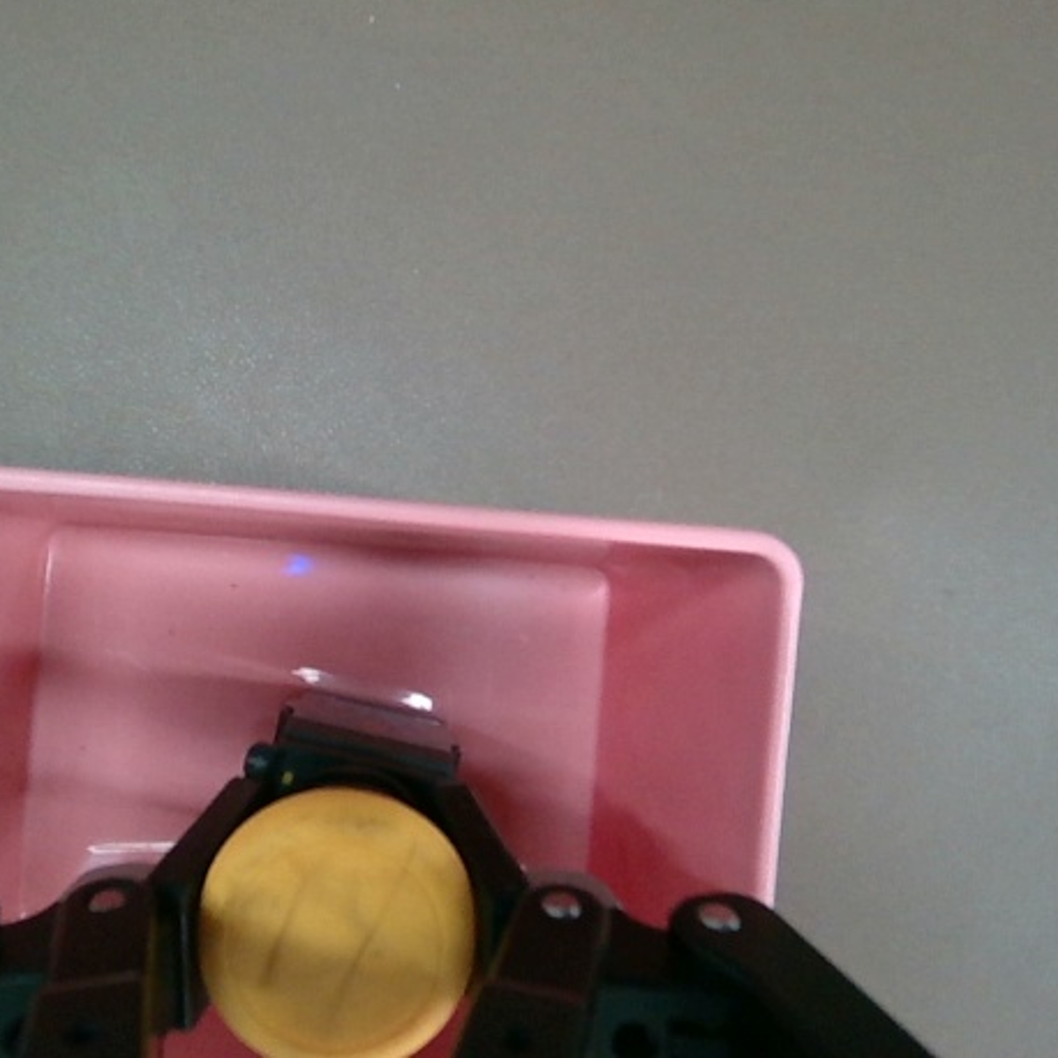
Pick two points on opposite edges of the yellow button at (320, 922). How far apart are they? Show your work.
Actual size ~ 3.6 cm
Opposite edges: (202, 922), (472, 922)
Size in pixels = 472 - 202 = 270 px
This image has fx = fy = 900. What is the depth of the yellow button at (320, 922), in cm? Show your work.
Distance = focal length * actual size / size in pixels = 900 * 3.6 / 270 = 12.0 cm
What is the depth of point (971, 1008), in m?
0.220
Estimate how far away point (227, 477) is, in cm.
20.3
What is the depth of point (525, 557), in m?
0.198
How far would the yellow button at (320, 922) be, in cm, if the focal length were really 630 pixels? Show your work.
Distance = focal length * actual size / size in pixels = 630 * 3.6 / 270 = 8.4 cm
